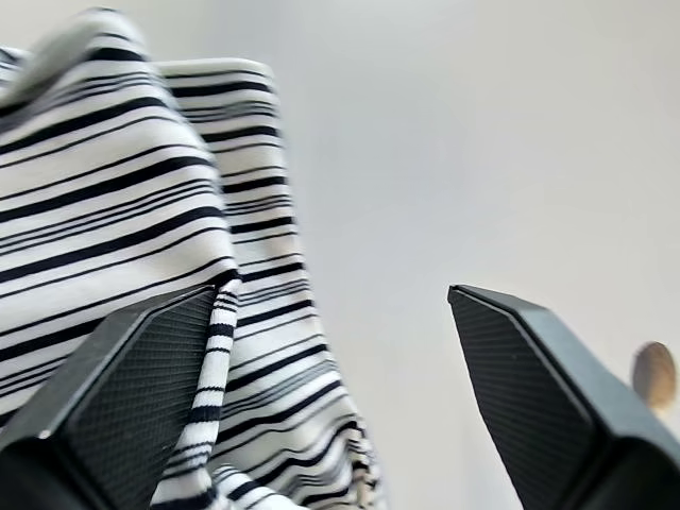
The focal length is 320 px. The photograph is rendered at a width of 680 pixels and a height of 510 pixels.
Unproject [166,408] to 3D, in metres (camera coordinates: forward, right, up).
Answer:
(0.074, -0.039, -0.031)

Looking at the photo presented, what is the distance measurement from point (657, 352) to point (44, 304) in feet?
1.024

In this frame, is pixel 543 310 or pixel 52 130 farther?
pixel 52 130

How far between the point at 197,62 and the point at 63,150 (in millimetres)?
57

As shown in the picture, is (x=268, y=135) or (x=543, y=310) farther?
(x=268, y=135)

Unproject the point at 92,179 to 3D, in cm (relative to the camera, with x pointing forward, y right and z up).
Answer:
(10.5, -8.0, 3.1)

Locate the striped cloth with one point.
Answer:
[118,211]

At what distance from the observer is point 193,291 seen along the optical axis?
0.283ft

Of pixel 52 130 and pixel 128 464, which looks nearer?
pixel 128 464

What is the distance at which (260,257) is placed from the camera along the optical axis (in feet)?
0.397

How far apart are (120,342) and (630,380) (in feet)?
0.848

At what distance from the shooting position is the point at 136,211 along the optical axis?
10.6 cm

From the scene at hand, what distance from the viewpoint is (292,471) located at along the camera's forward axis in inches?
4.52

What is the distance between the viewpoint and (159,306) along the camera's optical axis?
0.075 meters

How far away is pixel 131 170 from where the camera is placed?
0.106 metres

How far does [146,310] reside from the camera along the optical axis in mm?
72

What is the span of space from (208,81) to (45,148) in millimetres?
59

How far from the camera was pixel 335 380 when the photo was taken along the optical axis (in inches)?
4.95
